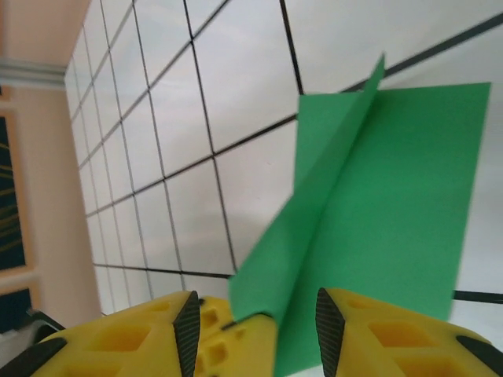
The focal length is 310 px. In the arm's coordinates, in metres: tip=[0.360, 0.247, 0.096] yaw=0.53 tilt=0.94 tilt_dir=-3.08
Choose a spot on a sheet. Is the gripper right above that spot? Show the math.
Sheet: at (377, 220)
Going straight down, the gripper lands at: (395, 251)
Error right in the image ≈ -0.009 m
Error up in the image ≈ 0.014 m
Image right, in the arm's axes = (cos(yaw), sin(yaw)) = (cos(0.53), sin(0.53)) = (0.863, 0.506)
Image up, in the arm's axes = (-sin(yaw), cos(yaw)) = (-0.506, 0.863)
Move = error right × image right + error up × image up = -0.009 × (0.863, 0.506) + 0.014 × (-0.506, 0.863) = (-0.015, 0.008) m
Goal = tip + move = (0.360, 0.247) + (-0.015, 0.008) = (0.345, 0.255) m
Length of the move = √((-0.015)² + 0.008²) = 0.017 m
Lined up (within 0.02 m)? 0.017 < 0.02, so yes
